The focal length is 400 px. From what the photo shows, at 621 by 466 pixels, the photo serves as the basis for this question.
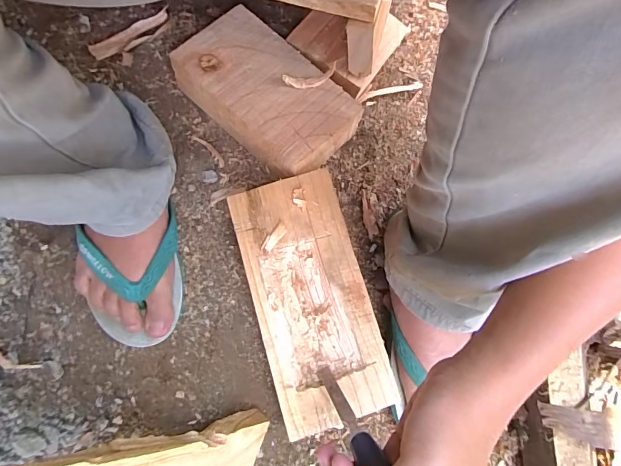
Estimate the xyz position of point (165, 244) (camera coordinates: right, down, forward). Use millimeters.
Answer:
(-153, 12, 418)

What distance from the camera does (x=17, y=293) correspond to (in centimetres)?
43.2

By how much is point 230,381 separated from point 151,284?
0.449 ft

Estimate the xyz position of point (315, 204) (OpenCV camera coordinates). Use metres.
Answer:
(0.006, -0.031, 0.437)

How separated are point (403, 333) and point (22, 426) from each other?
1.269 feet

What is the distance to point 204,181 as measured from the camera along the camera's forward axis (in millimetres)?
491

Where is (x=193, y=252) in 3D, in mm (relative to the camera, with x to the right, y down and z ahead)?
(-140, 24, 473)

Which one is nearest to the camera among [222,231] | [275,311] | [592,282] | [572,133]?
[572,133]

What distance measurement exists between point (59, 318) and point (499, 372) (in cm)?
43.7

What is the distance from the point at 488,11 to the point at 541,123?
0.045m

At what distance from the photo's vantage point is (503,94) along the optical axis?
153mm

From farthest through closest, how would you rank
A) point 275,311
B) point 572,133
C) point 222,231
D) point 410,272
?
point 222,231, point 275,311, point 410,272, point 572,133

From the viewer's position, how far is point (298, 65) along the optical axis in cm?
48.1

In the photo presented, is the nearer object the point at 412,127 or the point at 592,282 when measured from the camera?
the point at 592,282

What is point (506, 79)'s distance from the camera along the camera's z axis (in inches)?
5.80

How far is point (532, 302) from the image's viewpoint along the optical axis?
0.241 meters

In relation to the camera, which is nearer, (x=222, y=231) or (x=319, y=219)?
(x=319, y=219)

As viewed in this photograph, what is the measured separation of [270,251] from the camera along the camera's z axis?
0.421 m

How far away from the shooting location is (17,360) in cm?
41.0

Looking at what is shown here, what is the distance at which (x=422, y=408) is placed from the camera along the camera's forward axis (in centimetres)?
22.8

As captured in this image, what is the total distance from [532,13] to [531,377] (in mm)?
187

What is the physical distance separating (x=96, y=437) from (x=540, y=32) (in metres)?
0.481

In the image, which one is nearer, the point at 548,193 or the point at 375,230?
the point at 548,193
